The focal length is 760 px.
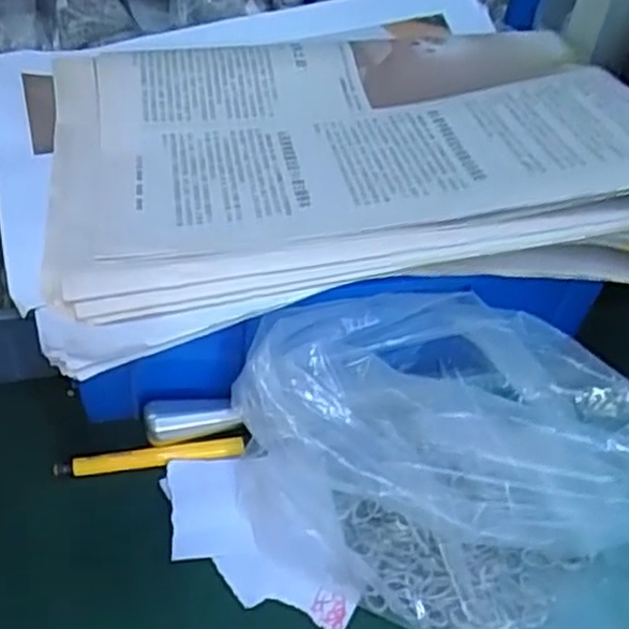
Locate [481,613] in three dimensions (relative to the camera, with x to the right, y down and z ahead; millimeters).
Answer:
(70, 126, 315)

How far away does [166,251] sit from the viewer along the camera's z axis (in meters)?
0.30

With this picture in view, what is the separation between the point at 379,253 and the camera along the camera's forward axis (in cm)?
30.4

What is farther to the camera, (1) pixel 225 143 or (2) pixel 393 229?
(1) pixel 225 143

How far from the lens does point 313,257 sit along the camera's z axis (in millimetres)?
300

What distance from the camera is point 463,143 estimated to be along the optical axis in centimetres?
35.9

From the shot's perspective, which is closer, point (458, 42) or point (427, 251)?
point (427, 251)

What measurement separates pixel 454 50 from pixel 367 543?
0.28 meters

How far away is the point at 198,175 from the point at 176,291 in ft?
0.26

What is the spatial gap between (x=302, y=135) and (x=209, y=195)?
65mm

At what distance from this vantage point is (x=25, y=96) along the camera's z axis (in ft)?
1.37

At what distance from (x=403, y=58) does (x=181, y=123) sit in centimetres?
13.3

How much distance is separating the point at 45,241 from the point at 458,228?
0.564 ft

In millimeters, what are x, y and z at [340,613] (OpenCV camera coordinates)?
(11, 127, 313)

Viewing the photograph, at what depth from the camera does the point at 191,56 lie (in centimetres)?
42.0

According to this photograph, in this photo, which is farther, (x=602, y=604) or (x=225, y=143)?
(x=225, y=143)

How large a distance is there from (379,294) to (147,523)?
14.8cm

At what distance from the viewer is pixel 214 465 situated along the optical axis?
35.8 cm

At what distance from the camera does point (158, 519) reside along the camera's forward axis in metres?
0.34

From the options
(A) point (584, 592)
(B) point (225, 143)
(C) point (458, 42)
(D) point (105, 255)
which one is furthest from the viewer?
(C) point (458, 42)

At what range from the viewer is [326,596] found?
0.32 meters

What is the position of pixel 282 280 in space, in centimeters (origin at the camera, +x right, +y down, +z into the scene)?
(-1.3, -1.3, 29.7)

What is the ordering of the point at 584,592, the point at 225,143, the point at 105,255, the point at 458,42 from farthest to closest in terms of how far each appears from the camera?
the point at 458,42
the point at 225,143
the point at 584,592
the point at 105,255
